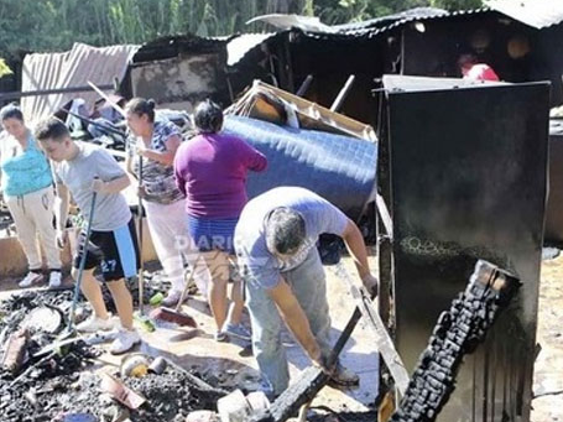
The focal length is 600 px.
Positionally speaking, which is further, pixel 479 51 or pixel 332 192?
pixel 479 51

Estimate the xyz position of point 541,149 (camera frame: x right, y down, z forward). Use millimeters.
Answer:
(951, -230, 2336)

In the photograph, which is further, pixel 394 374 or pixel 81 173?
pixel 81 173

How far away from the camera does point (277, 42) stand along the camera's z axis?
1107 cm

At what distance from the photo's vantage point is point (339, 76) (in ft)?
38.3

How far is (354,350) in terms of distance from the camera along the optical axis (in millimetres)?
4967

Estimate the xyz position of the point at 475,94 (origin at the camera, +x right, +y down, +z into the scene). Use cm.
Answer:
(69, -42, 224)

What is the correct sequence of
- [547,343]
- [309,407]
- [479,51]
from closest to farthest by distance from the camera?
[309,407] → [547,343] → [479,51]

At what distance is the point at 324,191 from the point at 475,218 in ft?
15.3

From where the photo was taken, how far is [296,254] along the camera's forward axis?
3.63 meters

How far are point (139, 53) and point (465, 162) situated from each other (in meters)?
9.64

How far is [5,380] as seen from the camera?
454 cm

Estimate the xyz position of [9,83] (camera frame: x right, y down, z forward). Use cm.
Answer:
(-625, -293, 1301)

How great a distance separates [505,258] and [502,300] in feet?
1.45

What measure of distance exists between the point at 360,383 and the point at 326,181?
304 centimetres

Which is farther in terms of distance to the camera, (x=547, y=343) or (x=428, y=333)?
(x=547, y=343)

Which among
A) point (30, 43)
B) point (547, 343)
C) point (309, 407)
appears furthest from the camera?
point (30, 43)

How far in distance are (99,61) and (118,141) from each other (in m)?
3.55

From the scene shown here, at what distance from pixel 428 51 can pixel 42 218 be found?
6.98 meters

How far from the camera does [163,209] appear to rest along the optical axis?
5.48 m

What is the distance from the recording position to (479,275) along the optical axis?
2106 mm

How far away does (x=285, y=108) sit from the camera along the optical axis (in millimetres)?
7852

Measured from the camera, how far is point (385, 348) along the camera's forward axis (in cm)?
236
